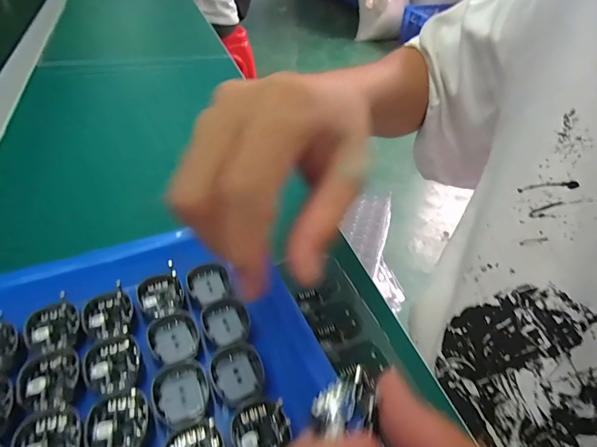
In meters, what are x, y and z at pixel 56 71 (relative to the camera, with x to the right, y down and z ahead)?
(-0.361, -0.228, 0.561)

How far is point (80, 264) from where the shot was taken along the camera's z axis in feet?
0.70

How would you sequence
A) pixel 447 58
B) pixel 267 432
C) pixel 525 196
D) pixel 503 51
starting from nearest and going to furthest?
1. pixel 267 432
2. pixel 525 196
3. pixel 503 51
4. pixel 447 58

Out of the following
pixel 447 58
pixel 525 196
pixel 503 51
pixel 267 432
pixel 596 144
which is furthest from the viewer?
pixel 447 58

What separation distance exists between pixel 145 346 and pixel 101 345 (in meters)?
0.02

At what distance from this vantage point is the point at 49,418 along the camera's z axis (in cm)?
16.3

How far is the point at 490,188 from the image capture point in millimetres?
250

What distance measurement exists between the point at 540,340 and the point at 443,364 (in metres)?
0.06

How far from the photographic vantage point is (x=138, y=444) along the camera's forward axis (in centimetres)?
15.7

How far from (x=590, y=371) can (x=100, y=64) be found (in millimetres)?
691

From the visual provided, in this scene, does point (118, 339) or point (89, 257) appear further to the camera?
point (89, 257)

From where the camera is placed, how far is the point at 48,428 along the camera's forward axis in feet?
0.52

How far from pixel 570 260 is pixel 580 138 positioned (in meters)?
0.06

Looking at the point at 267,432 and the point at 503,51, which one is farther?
the point at 503,51

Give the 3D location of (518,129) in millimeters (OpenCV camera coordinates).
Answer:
(132, -57, 225)

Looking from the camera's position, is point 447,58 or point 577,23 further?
point 447,58

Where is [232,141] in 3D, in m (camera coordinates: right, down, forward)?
(-0.023, -0.029, 0.132)

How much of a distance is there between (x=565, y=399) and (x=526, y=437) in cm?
3.3

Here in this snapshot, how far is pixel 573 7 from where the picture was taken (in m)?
0.20

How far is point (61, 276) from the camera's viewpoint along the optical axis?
0.21 metres

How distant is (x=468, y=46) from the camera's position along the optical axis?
0.892 feet

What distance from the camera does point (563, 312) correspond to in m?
0.21

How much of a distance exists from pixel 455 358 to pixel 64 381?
0.744ft
